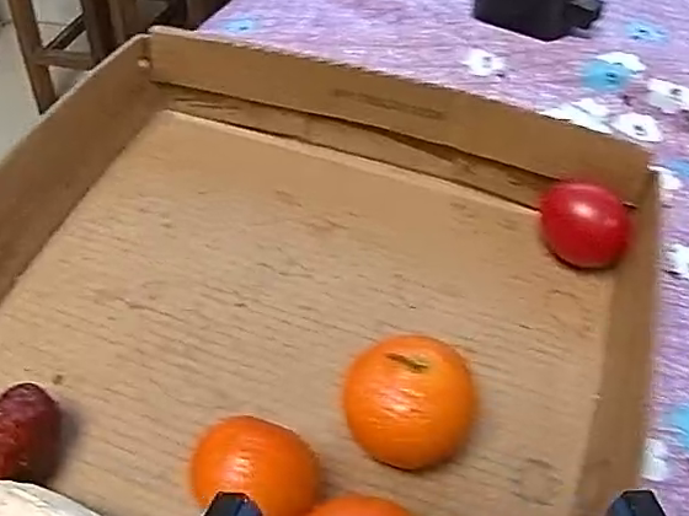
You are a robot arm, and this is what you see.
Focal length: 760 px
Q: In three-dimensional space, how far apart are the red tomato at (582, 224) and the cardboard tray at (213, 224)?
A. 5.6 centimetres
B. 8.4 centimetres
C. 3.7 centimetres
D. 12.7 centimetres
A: D. 12.7 centimetres
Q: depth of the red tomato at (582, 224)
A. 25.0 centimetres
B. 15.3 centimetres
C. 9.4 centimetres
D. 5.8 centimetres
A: A. 25.0 centimetres
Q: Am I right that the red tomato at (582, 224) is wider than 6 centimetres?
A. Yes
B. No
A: B. No
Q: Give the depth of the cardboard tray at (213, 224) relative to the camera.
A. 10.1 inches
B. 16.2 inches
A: A. 10.1 inches
